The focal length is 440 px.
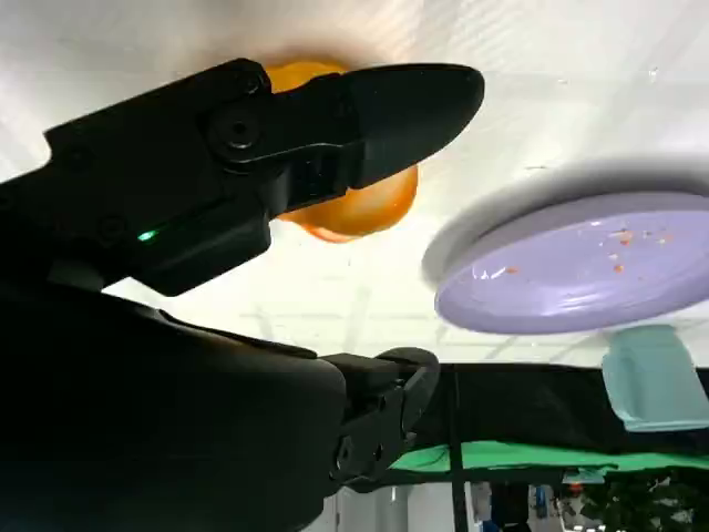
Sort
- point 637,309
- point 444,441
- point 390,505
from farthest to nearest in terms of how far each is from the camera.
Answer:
1. point 390,505
2. point 444,441
3. point 637,309

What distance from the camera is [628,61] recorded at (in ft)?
0.527

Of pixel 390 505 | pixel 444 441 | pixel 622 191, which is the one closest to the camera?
pixel 622 191

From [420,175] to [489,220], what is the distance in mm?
63

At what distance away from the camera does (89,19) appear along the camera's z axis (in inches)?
5.57

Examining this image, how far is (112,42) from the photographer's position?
5.90 inches

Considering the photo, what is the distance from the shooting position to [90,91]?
0.168m

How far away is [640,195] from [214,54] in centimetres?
20.1

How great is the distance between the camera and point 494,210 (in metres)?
0.249

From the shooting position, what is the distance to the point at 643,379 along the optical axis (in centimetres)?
42.7

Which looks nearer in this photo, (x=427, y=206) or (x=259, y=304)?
(x=427, y=206)

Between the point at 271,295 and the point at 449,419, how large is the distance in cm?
64.5

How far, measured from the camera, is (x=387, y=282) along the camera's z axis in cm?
33.6

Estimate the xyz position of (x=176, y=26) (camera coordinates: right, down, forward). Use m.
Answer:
(-0.060, -0.083, 0.146)

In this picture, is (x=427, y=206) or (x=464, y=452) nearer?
(x=427, y=206)

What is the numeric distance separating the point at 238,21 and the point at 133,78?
0.050m

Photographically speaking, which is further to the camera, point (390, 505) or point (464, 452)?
point (390, 505)

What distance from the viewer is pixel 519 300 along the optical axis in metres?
0.354

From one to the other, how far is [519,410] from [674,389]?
504mm

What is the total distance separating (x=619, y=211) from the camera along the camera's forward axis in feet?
0.673

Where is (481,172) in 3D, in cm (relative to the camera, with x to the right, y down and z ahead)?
(6.3, -4.9, 21.8)

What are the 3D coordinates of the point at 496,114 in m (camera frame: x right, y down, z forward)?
(0.060, -0.066, 0.184)

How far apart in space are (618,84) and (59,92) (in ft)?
0.721
